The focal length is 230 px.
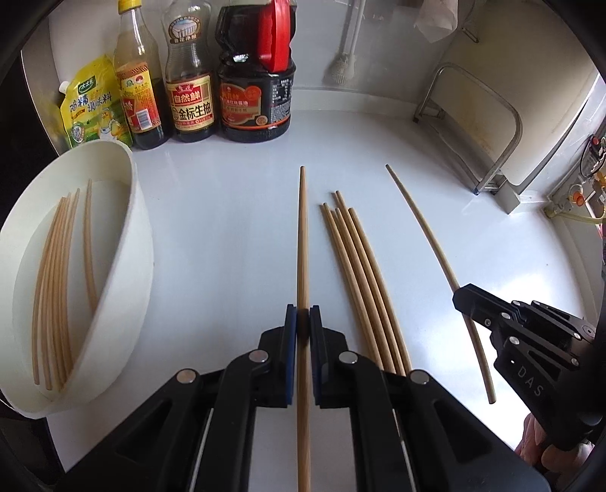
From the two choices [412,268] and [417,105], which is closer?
[412,268]

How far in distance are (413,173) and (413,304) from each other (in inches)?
7.95

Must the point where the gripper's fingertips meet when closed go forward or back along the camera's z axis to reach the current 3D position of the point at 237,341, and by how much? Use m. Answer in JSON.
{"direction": "forward", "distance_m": 0.040}

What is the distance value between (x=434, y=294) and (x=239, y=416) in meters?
0.222

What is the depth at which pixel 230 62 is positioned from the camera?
0.190 meters

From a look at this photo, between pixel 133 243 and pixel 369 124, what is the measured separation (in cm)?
39.1

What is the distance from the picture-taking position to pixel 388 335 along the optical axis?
18.2 centimetres

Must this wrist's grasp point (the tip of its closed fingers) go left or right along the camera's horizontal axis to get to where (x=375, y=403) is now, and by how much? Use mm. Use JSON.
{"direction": "right", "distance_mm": 22}

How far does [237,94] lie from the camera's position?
0.719 ft

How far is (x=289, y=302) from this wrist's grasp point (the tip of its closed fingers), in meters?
0.062

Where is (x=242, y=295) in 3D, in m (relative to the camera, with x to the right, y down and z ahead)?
(-0.051, 0.035, 0.188)

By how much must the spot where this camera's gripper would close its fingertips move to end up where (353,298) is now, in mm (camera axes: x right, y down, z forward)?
(45, 4, 67)

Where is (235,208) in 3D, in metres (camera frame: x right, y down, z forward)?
(-0.069, -0.046, 0.230)

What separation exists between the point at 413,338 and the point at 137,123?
0.417 m

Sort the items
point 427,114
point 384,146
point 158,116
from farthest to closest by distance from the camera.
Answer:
point 427,114 → point 384,146 → point 158,116

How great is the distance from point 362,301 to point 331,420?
105 millimetres

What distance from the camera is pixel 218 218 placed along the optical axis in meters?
0.222

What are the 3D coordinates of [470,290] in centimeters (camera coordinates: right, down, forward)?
(12.0, 2.6, 13.2)

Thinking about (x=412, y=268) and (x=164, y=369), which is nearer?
(x=164, y=369)

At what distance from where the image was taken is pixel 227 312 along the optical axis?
18.0cm

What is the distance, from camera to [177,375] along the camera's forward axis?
65 mm

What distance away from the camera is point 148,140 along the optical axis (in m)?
0.253

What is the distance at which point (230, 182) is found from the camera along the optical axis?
248mm

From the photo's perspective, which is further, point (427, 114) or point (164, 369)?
point (427, 114)

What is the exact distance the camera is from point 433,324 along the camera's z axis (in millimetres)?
194

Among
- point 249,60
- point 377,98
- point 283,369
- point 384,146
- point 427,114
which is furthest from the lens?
point 427,114

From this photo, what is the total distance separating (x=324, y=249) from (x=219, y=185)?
138mm
